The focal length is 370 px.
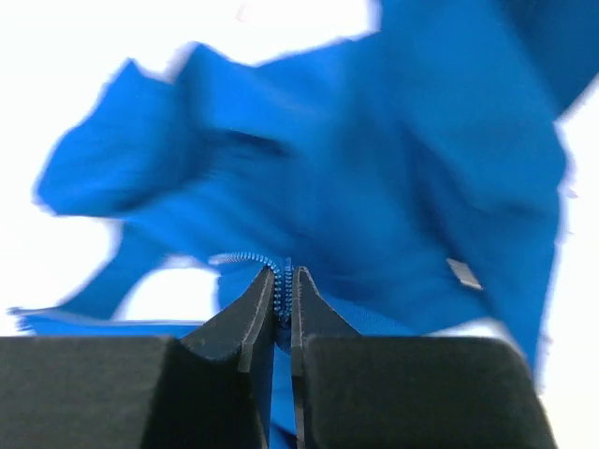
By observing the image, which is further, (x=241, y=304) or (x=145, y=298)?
(x=145, y=298)

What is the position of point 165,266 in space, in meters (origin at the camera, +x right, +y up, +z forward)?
(-0.118, -0.032, 0.315)

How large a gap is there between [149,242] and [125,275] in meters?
0.04

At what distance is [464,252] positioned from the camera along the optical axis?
251mm

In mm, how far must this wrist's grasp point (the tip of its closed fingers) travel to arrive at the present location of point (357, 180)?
104

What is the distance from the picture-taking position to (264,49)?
38.0 cm

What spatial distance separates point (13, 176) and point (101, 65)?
16.3 centimetres

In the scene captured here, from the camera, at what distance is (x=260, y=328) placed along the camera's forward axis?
0.09 meters

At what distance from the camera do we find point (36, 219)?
0.40 metres

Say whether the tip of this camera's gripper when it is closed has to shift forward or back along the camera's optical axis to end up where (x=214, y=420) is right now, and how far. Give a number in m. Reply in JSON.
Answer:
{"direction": "back", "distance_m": 0.090}

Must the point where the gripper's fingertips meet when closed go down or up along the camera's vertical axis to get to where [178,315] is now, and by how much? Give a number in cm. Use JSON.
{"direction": "down", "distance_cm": 5.2}

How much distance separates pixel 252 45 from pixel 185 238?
0.762 feet

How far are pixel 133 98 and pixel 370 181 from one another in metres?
0.23

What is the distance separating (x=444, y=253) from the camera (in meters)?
0.27

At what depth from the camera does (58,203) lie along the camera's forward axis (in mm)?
302

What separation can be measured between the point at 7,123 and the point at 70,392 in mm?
542

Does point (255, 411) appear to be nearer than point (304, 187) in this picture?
Yes

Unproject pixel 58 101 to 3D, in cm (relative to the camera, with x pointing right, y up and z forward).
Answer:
(-28.5, 14.9, 42.4)

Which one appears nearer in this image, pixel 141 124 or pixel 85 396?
pixel 85 396

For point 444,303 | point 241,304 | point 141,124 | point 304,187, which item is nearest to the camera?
point 241,304

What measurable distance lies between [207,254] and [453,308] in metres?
0.18

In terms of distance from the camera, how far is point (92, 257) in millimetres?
373

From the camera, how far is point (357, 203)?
0.23 meters

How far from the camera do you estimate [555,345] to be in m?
0.28

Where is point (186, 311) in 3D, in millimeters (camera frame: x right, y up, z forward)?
(-92, -65, 292)

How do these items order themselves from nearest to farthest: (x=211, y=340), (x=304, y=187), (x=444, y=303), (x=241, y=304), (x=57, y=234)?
(x=211, y=340)
(x=241, y=304)
(x=304, y=187)
(x=444, y=303)
(x=57, y=234)

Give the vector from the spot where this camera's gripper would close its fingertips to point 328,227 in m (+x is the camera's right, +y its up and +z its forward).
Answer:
(0.024, 0.020, 0.092)
